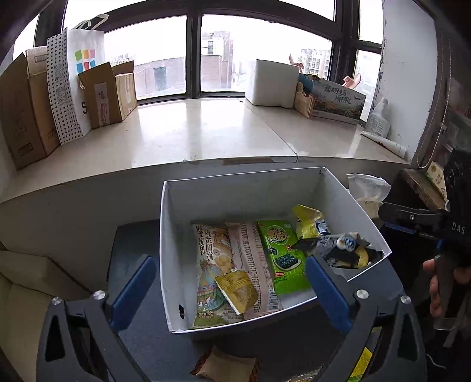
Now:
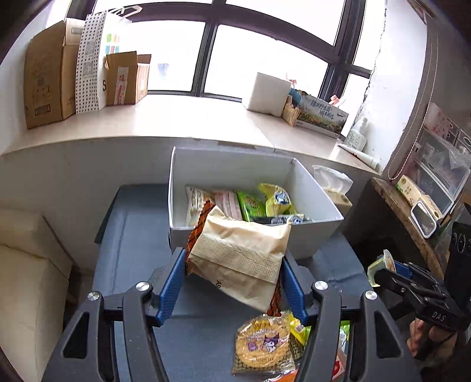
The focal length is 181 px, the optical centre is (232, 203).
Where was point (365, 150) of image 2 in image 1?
[390, 136]
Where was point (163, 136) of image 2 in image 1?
[153, 165]
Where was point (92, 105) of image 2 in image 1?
[76, 133]
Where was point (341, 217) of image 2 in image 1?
[389, 251]
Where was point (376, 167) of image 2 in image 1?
[405, 156]
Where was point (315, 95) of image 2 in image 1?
[326, 77]
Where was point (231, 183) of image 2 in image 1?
[248, 210]
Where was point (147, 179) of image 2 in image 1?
[145, 216]
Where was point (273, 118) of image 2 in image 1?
[284, 111]
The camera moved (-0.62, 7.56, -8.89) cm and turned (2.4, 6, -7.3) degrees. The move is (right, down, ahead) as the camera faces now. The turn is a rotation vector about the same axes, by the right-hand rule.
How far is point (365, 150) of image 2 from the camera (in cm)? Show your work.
Match in image 1: (390, 136)
Lens distortion: too large to triangulate
Depth ≈ 64.7 cm
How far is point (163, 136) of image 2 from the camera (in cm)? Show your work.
Match in image 1: (153, 165)
Lens distortion: too large to triangulate
Depth ≈ 34.9 cm
